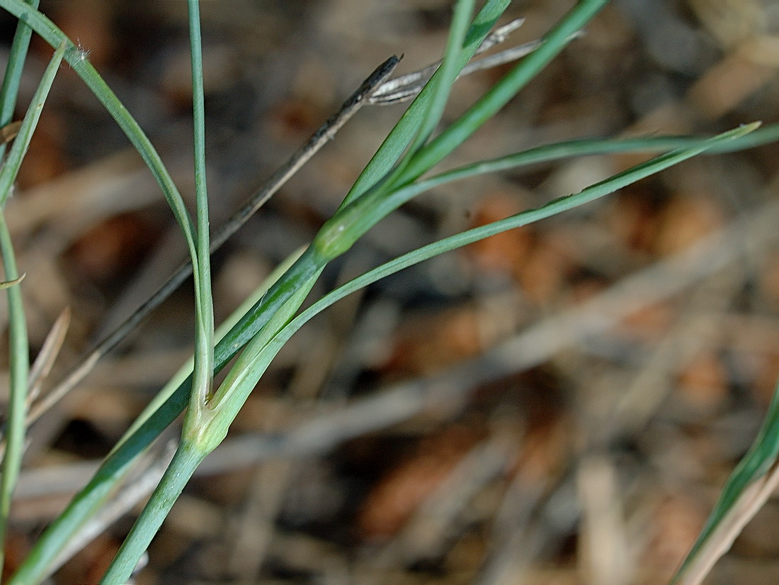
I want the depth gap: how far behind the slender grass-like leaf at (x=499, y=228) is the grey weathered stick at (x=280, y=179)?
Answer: by 0.9 inches
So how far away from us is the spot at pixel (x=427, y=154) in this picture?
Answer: Somewhere near 3.9 inches.
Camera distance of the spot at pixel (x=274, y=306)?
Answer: It's 4.3 inches away.
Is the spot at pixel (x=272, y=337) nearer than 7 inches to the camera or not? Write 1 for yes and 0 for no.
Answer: 1
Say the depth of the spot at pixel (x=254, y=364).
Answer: It's about 4.3 inches away.
